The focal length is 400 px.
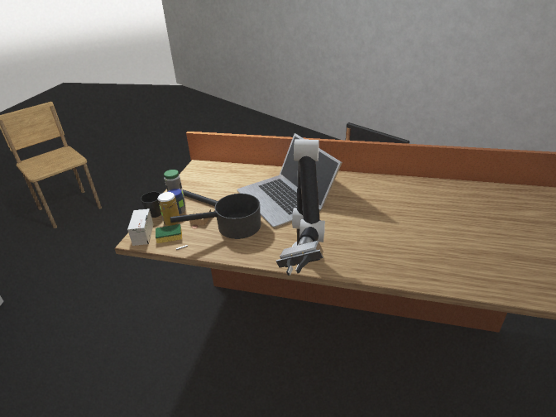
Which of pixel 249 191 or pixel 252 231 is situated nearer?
pixel 252 231

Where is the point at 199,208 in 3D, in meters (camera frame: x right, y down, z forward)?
(-0.317, -0.002, 1.595)

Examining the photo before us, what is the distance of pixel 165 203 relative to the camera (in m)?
1.486

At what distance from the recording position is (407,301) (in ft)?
7.301

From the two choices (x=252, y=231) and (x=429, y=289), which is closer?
(x=429, y=289)

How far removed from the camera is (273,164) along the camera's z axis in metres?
1.932

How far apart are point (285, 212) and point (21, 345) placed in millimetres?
1791

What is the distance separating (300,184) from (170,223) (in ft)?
1.960

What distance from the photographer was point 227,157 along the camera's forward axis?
6.472 ft

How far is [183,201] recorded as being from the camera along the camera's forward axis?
5.253 ft

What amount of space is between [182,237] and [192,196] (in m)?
0.262

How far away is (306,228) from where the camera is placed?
119.2 centimetres

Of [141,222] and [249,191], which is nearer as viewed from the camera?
[141,222]

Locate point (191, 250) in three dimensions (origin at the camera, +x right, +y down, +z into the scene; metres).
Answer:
(-0.313, 0.151, 1.425)

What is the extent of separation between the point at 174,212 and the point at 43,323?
1.460 meters

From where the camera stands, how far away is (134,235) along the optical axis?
143.3 cm

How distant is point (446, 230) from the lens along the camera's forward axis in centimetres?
146.7

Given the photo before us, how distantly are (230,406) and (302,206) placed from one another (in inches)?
47.10

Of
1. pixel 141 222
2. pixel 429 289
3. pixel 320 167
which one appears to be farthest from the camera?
pixel 320 167

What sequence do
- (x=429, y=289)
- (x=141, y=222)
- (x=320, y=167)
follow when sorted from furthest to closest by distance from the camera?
(x=320, y=167) > (x=141, y=222) > (x=429, y=289)

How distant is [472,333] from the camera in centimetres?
219.5

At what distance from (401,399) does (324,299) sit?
667 mm

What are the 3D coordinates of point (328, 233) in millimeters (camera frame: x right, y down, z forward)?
(187, 93, 1476)
